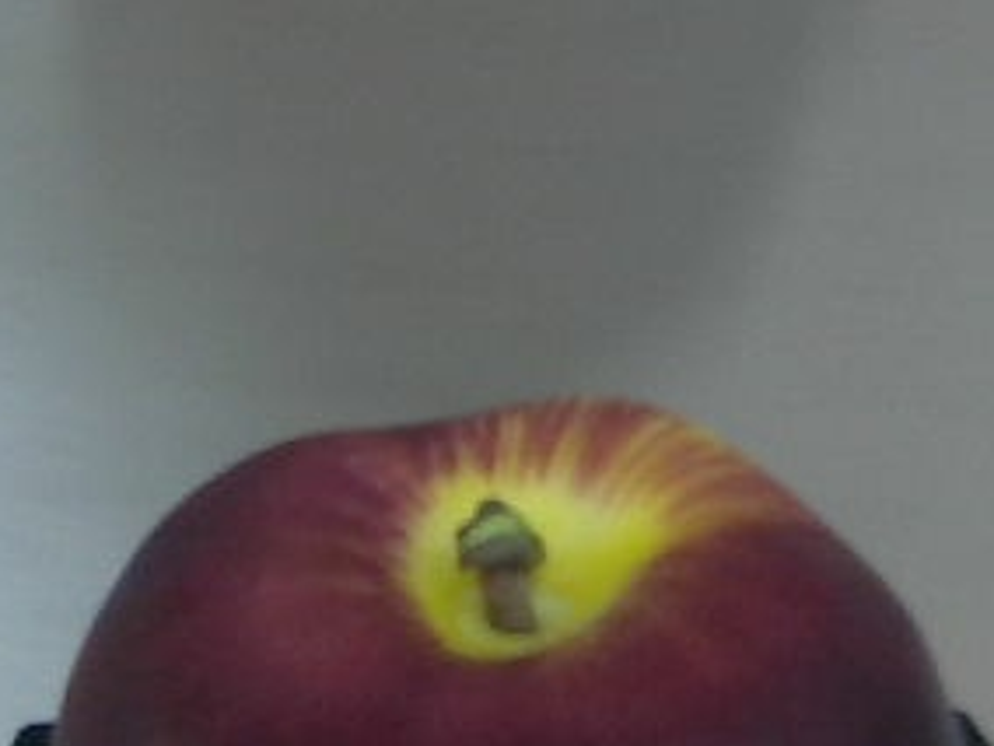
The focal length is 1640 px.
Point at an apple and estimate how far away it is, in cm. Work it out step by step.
Pixel: (516, 712)
Edges: (61, 710), (950, 710)
Size in pixels = 950 - 61 = 889 px
Actual size ≈ 7.5 cm
Distance = focal length × actual size / size in pixels = 1640 × 7.5 / 889 = 13.8 cm
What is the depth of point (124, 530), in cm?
27.9
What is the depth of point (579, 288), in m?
0.269
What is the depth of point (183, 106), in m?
0.251
